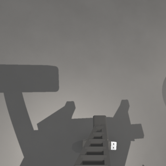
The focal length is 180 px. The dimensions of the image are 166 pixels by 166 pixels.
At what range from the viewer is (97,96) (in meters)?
0.20

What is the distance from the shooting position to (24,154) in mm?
169

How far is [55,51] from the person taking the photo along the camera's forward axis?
0.20m

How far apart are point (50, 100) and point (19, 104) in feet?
0.10

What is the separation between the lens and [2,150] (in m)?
0.17

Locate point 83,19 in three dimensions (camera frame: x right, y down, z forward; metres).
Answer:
(0.000, -0.076, 0.211)

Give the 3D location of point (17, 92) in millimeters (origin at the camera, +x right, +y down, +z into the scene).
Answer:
(-65, 10, 179)

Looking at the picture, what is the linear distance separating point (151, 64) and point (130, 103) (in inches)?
2.33

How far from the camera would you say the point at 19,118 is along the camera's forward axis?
175 millimetres

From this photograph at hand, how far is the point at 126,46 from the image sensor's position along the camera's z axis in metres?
0.22

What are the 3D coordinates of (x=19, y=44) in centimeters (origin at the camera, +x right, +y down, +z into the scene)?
(-6.7, -4.1, 19.0)

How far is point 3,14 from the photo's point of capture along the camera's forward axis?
193 millimetres

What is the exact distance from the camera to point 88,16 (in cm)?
21.4

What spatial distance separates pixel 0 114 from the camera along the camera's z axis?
0.17 meters
